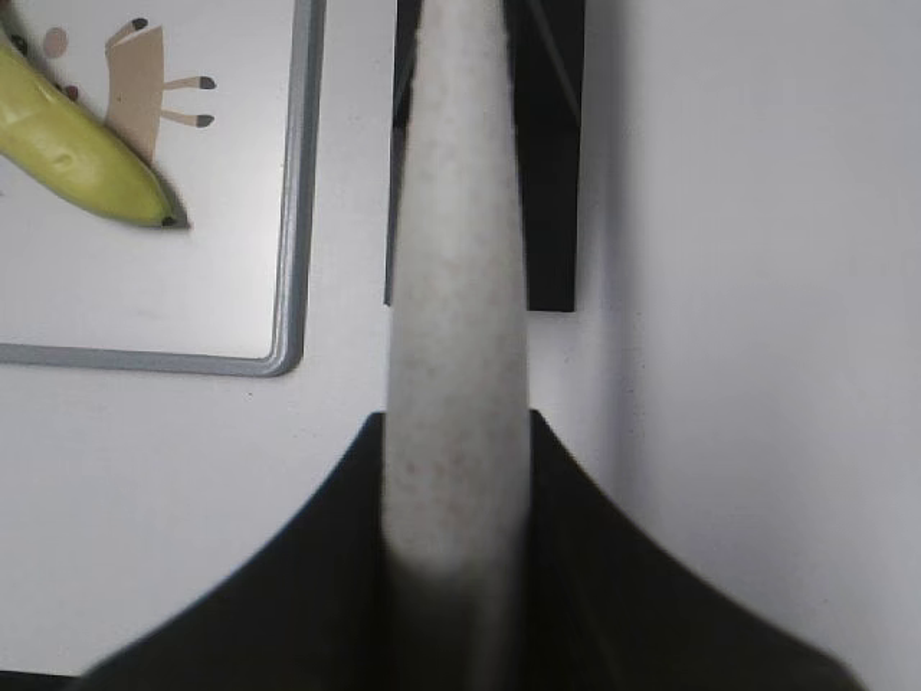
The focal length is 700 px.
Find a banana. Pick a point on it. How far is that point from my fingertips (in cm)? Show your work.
Where the fingertips would meet: at (456, 466), depth ≈ 12.1 cm
Banana: at (49, 136), depth ≈ 26.5 cm
Forward = object depth - fingertip depth = 26.5 - 12.1 = 14.4 cm
Right of the fingertips ≈ -15.3 cm
Down from the fingertips ≈ -9.3 cm
Distance = √(forward² + right² + down²) = √(14.4² + (-15.3)² + (-9.3)²) = 23.0 cm
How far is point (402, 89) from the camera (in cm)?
26.9
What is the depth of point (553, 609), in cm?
7.7
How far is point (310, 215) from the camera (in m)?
0.30
